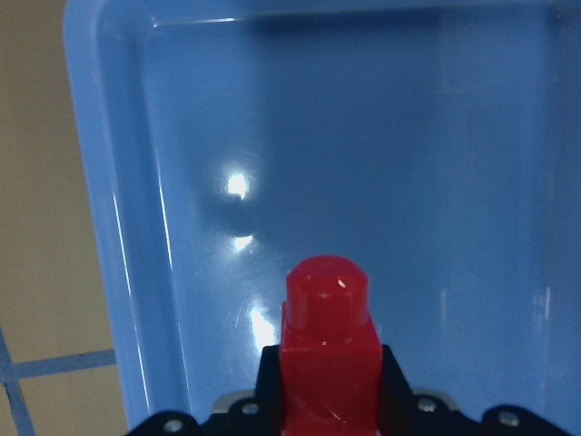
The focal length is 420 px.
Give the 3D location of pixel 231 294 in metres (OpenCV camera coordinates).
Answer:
(-0.034, 0.041, 0.224)

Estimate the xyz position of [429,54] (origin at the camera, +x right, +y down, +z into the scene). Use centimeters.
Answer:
(6.5, -7.8, 20.1)

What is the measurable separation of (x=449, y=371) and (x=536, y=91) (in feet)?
0.511

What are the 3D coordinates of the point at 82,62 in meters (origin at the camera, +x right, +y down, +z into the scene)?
(-0.093, -0.068, 0.184)

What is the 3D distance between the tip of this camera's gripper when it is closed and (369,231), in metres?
0.082

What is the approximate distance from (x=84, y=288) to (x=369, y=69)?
0.184 meters

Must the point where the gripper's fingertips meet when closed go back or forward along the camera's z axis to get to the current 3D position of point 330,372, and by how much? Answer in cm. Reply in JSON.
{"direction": "back", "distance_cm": 2.8}

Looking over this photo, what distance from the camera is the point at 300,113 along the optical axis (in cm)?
20.6

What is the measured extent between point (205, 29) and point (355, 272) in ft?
0.441

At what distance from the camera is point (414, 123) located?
208mm

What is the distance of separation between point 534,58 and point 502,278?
0.370ft

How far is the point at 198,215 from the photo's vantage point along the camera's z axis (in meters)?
0.214

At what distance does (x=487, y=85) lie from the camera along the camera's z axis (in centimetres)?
20.5

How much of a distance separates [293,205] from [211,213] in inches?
1.65

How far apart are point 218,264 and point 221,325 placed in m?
0.034

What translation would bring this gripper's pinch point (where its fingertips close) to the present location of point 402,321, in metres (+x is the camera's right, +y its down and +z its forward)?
(0.047, -0.002, 0.068)

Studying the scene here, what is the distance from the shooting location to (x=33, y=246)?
0.215 m

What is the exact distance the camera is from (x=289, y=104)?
8.05 inches

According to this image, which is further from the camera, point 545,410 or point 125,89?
point 545,410

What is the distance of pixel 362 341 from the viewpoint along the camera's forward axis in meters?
0.135

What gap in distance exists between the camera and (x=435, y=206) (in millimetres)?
217

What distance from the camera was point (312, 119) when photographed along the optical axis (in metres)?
0.206

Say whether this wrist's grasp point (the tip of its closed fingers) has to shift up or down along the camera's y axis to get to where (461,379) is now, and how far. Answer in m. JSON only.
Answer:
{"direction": "down", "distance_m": 0.033}
